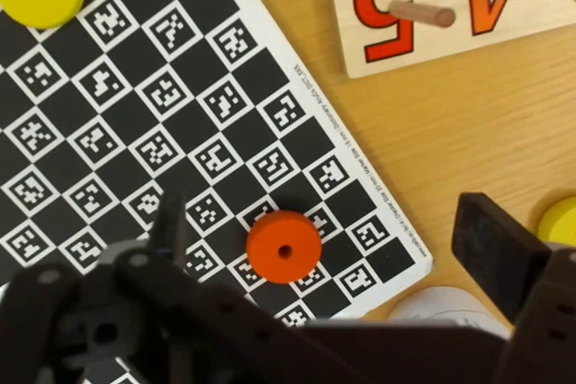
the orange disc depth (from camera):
242 mm
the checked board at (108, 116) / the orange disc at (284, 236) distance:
101 mm
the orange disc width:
37 mm
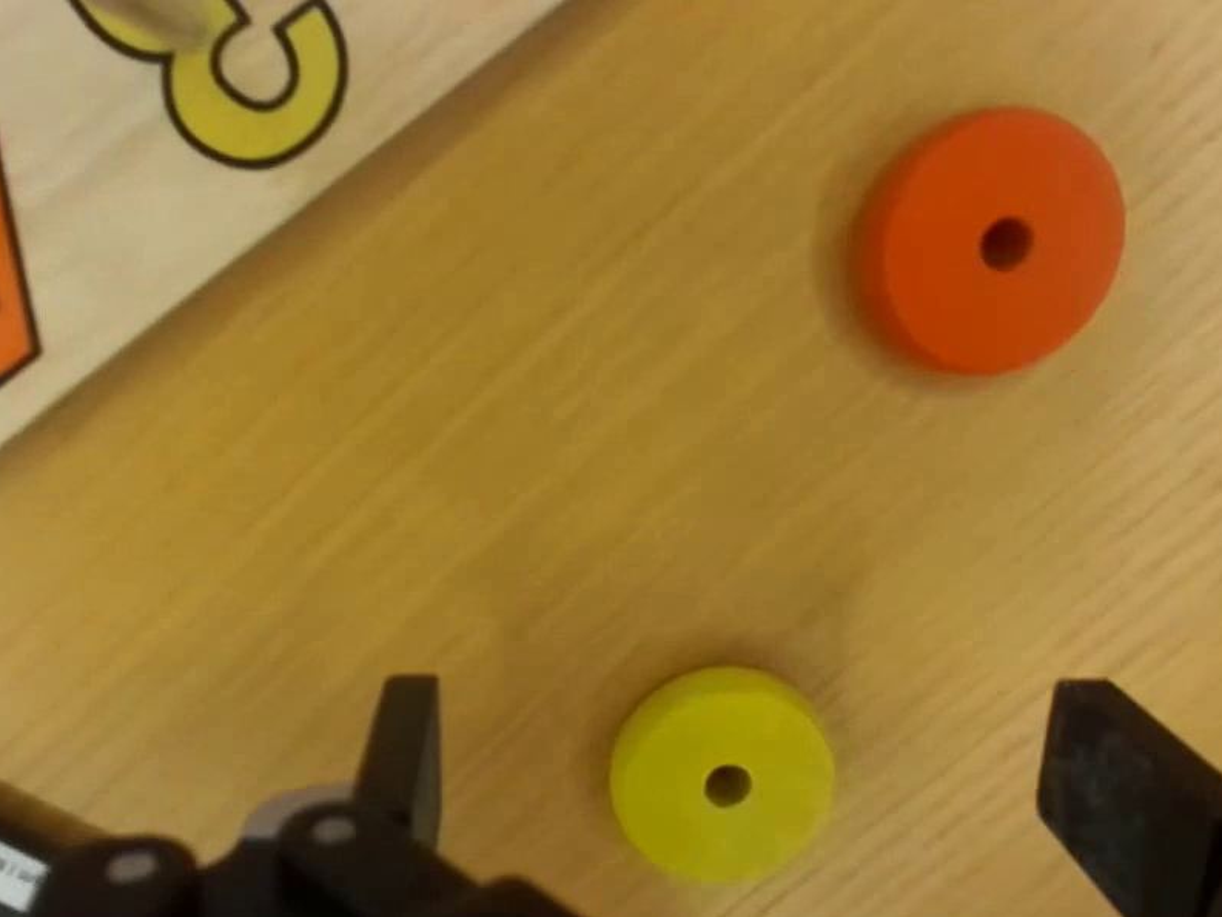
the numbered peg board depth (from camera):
149 mm
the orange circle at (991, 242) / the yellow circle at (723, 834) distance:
100 mm
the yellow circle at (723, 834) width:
36 mm
